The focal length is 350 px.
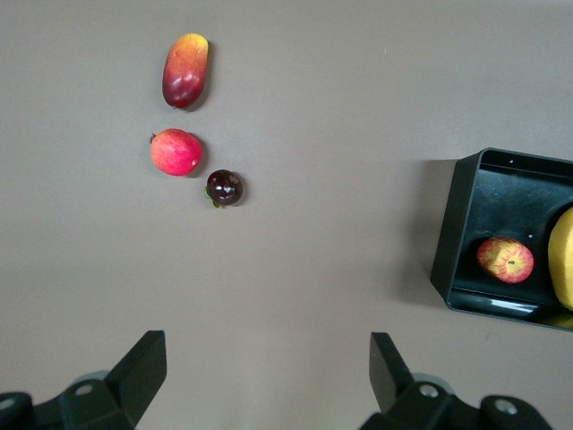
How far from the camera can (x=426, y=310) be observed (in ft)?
2.03

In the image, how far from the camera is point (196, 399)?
26.34 inches

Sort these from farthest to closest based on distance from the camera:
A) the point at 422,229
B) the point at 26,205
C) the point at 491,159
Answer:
the point at 26,205
the point at 422,229
the point at 491,159

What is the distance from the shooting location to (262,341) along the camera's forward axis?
0.65 m

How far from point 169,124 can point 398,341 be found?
567mm

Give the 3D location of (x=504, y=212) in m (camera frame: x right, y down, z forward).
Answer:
(0.368, -0.010, 0.590)

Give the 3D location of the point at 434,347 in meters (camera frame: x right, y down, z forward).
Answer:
(0.263, 0.232, 0.625)

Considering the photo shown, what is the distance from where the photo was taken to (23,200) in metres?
0.65

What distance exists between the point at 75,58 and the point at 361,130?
20.39 inches

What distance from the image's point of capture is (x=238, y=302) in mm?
640

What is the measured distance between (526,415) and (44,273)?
2.561 feet

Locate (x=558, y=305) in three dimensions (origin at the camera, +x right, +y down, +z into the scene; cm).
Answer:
(46.8, 15.0, 59.9)

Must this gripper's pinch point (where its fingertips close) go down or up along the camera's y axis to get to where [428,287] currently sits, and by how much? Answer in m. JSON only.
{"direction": "down", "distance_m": 0.059}

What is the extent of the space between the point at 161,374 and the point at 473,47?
2.124ft

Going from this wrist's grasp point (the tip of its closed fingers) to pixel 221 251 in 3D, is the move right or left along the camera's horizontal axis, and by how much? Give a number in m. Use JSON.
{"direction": "left", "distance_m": 0.113}

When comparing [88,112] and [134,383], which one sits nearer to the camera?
[134,383]

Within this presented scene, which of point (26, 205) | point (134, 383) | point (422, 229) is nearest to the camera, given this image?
point (134, 383)

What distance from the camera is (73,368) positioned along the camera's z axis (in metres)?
0.68

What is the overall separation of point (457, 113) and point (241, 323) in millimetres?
529

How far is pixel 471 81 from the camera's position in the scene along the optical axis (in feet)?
1.87

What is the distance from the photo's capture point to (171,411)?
0.68m

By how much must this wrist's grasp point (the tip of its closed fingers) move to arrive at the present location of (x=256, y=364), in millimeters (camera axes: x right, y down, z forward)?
(-52, 211, 488)

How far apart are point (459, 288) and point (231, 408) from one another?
0.48m

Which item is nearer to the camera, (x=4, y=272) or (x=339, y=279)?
(x=339, y=279)

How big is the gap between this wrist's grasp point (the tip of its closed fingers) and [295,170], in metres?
0.46

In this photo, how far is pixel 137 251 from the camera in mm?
642

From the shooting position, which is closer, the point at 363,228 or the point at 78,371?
the point at 363,228
